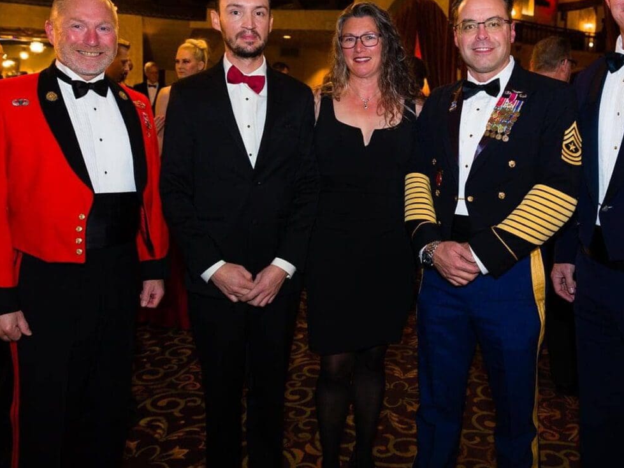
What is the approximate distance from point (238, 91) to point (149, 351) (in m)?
2.44

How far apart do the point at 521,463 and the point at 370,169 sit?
3.61 ft

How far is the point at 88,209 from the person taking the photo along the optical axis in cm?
181

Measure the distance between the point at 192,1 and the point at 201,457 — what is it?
464 inches

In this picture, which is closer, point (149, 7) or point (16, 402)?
point (16, 402)

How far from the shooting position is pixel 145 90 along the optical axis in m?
6.65

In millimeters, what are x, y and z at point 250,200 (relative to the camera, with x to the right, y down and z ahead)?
(-200, -111, 1953)

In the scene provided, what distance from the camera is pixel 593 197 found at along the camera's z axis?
1.75m

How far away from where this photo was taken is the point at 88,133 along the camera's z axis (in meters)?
1.85

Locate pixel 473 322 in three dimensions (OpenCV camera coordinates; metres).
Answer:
(0.53, 0.29, 1.89)

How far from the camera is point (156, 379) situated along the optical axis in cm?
351

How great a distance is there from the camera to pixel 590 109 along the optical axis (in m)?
1.79

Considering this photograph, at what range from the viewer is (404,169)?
2129mm

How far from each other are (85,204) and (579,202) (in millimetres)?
1538

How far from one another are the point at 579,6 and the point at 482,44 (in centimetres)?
1927

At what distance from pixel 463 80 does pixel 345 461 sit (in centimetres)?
173

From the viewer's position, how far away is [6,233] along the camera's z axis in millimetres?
1768

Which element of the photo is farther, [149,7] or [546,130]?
[149,7]

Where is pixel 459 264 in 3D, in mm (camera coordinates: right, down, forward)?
(450, 92, 1760)

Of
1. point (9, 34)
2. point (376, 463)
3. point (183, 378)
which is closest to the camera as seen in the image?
point (376, 463)

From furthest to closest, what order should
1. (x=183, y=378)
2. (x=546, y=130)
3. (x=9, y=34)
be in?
(x=9, y=34) > (x=183, y=378) > (x=546, y=130)

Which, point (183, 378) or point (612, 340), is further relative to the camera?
point (183, 378)

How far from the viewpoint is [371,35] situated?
6.85 feet
